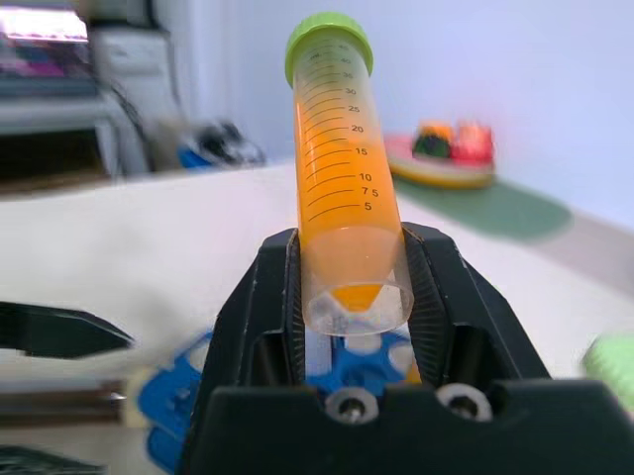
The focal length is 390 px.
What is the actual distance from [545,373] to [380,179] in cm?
5.9

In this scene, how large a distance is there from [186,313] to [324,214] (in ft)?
0.883

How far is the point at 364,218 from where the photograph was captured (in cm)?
9.6

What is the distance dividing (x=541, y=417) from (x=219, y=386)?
0.164 ft

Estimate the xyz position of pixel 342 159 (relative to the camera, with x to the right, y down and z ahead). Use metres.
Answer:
(0.008, -0.021, 0.106)

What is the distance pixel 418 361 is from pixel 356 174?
0.048 meters

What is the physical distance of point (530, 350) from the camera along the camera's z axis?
2.51 inches

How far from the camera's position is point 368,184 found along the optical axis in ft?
0.333

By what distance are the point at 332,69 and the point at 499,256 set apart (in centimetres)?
40.0

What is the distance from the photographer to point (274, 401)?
59 mm

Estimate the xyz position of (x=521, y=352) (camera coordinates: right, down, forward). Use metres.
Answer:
(0.034, 0.019, 0.064)

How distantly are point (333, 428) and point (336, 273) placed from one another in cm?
4.0

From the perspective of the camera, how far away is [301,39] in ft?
0.461

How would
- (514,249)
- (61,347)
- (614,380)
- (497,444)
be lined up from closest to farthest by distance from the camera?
(497,444) < (614,380) < (61,347) < (514,249)

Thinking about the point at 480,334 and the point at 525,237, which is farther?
the point at 525,237

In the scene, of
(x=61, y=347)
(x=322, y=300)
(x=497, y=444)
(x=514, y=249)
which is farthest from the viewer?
(x=514, y=249)

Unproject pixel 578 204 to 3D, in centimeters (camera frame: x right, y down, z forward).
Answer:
(39.1, -4.9, 57.3)

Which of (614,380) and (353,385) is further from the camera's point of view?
(353,385)

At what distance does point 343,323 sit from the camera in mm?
95

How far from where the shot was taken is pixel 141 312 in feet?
1.088

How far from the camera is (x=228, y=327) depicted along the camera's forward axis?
7.0cm

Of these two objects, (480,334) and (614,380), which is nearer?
(480,334)

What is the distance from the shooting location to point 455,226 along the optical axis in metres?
0.523
